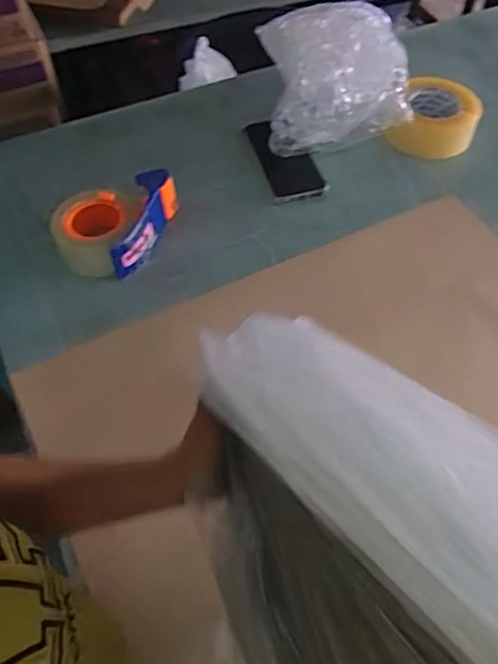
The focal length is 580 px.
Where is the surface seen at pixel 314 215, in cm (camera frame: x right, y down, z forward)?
(9.3, -16.5, 82.7)

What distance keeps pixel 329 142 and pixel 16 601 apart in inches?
28.53

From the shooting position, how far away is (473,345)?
2.271 feet

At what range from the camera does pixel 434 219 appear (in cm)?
75.7

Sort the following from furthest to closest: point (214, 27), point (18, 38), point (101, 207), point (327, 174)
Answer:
point (214, 27), point (18, 38), point (327, 174), point (101, 207)

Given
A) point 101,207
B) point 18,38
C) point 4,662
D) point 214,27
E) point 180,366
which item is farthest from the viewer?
point 214,27

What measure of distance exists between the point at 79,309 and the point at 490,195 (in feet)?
1.936

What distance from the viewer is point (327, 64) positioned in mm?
862

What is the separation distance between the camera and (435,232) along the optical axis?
731 mm

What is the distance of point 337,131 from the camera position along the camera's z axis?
83.8cm

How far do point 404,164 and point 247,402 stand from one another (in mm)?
670

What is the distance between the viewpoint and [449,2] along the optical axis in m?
2.241

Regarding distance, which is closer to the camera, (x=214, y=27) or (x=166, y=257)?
(x=166, y=257)

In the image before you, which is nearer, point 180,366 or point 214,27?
point 180,366

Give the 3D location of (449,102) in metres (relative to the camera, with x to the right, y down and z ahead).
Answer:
(0.322, -0.368, 0.930)

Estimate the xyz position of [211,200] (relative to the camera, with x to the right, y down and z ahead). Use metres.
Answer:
(-0.054, -0.192, 0.852)

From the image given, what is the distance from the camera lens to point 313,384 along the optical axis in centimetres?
30.9

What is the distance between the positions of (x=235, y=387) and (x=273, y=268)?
0.440 m

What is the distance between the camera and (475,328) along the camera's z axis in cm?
68.9

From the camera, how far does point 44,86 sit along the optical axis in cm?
138.9

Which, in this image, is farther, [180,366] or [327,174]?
[327,174]

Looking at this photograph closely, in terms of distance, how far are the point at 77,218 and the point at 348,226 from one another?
375mm

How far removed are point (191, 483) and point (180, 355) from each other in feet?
0.926
